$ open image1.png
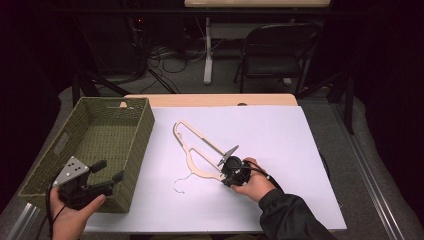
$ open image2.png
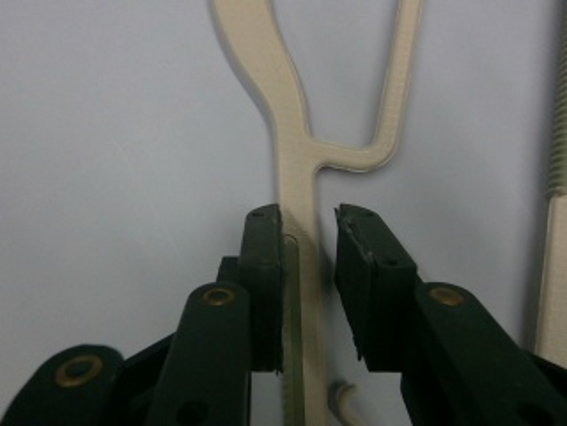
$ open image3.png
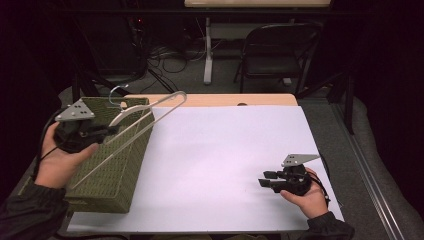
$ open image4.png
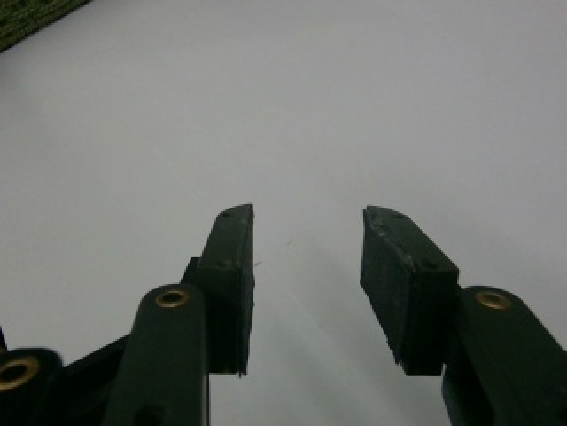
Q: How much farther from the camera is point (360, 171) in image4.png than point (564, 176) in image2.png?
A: 8.8 centimeters
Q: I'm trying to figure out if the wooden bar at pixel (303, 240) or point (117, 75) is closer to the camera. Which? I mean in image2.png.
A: The wooden bar at pixel (303, 240)
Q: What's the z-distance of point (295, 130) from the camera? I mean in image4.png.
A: 22.8 centimeters
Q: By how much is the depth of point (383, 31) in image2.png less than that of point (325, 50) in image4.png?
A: 14.0 centimeters
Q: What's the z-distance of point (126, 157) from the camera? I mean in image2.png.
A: 11.7 centimeters
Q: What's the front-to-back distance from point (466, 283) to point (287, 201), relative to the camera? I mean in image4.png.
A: 4.2 centimeters
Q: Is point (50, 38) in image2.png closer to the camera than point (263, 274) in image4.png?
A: Yes
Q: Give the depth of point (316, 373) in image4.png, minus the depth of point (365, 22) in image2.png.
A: 2.6 centimeters
